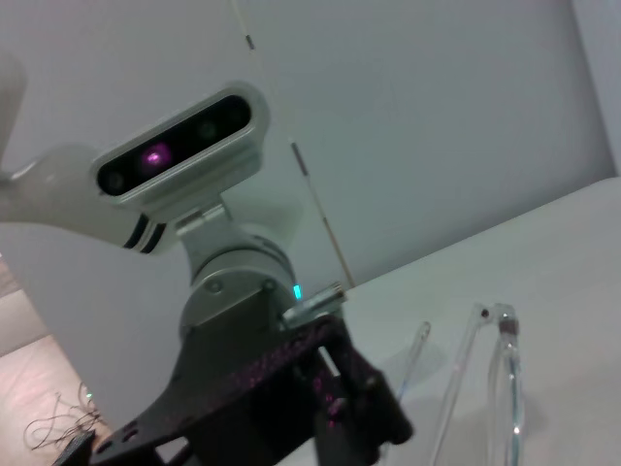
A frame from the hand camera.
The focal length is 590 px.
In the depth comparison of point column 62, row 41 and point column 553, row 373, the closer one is point column 553, row 373.
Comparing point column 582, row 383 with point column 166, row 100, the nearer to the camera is point column 582, row 383.
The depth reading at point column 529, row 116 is twenty-nine inches.
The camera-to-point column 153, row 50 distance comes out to twenty-five inches.
